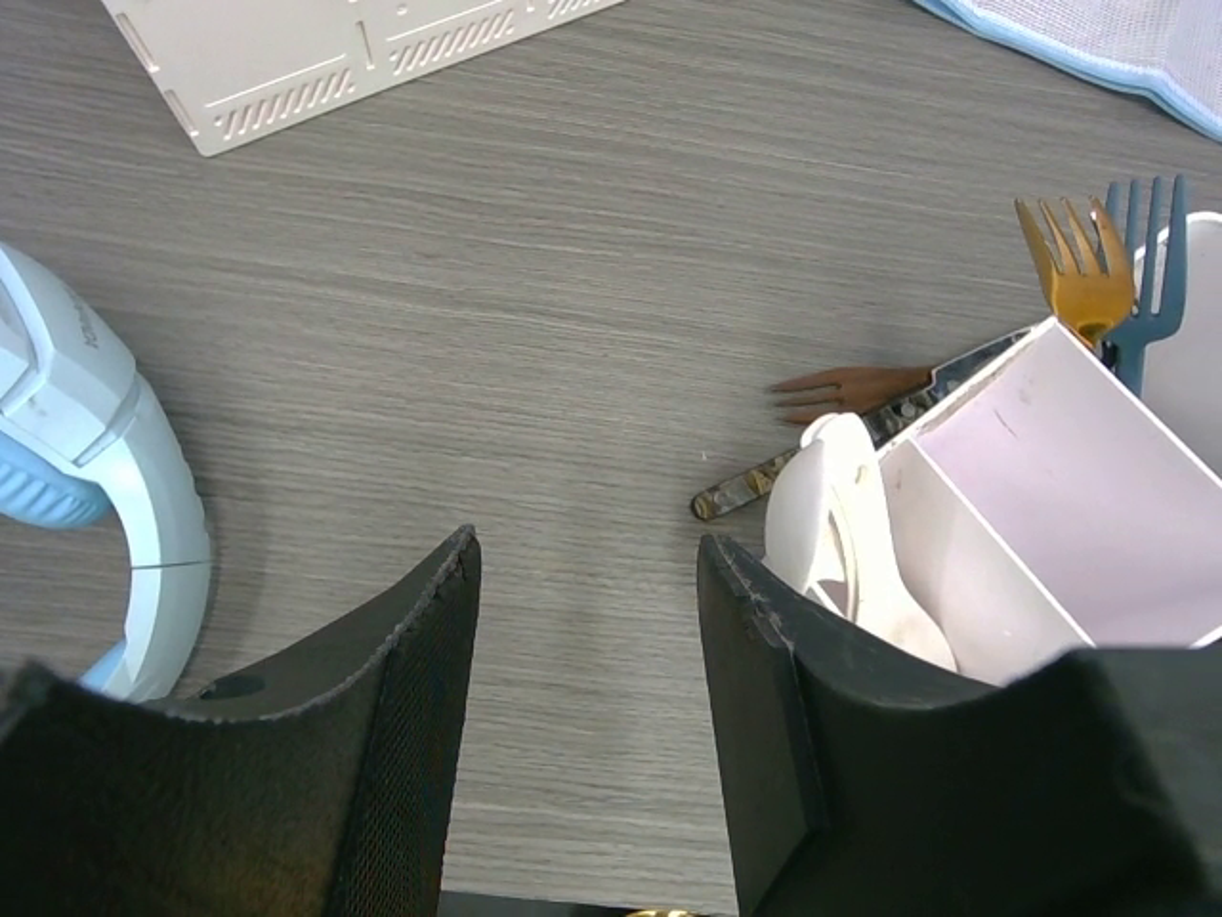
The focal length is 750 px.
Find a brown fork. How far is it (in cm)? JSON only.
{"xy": [850, 390], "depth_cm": 32.9}
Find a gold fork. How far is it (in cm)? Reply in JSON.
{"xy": [1089, 295], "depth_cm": 22.0}
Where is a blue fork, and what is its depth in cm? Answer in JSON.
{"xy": [1148, 325], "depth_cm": 21.9}
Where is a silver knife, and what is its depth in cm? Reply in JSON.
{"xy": [898, 411], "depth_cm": 31.9}
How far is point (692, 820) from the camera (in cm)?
27.9
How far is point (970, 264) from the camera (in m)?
0.357
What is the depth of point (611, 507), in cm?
30.6
